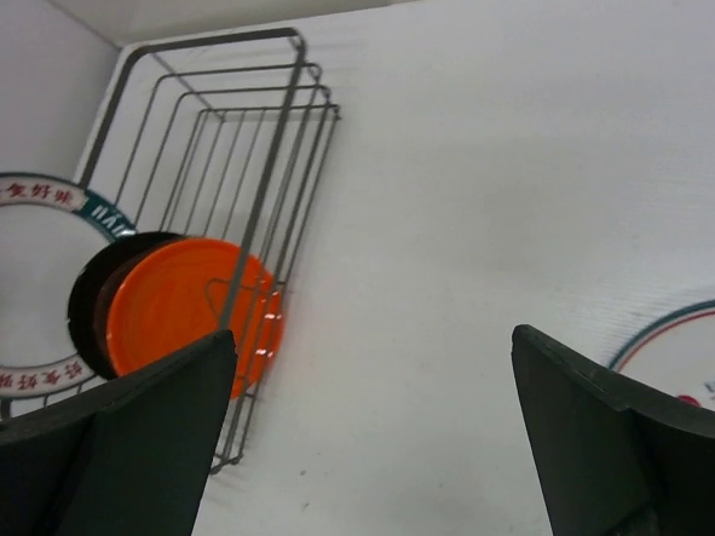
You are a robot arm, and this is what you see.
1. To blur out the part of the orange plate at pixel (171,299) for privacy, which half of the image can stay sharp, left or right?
right
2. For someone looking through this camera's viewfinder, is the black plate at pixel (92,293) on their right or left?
left
